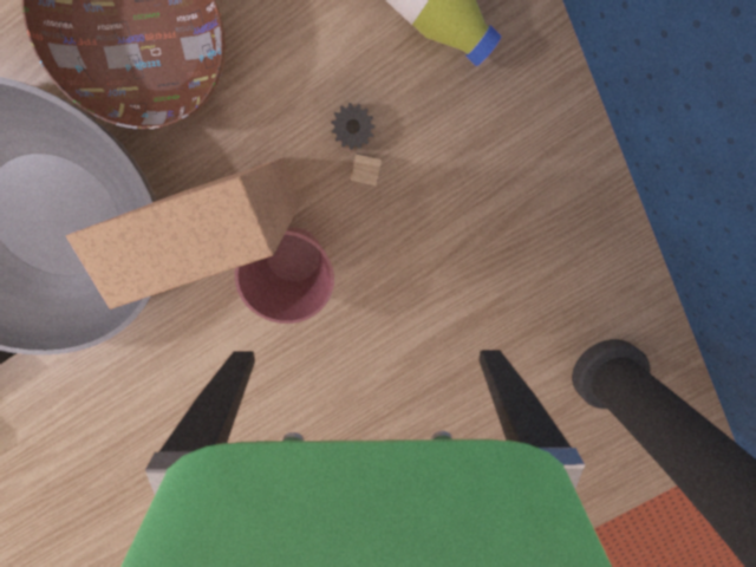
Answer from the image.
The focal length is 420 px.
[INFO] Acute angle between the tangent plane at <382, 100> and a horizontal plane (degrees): 0
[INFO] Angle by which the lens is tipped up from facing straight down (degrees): 20
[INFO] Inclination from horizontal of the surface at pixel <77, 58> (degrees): 51
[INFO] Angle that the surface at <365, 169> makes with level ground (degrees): 0
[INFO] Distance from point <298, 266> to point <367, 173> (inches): 4.8
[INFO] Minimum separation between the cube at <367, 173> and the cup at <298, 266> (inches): 2.5
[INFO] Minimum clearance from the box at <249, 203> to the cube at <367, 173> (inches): 2.2
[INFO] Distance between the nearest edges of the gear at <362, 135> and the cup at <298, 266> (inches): 3.4
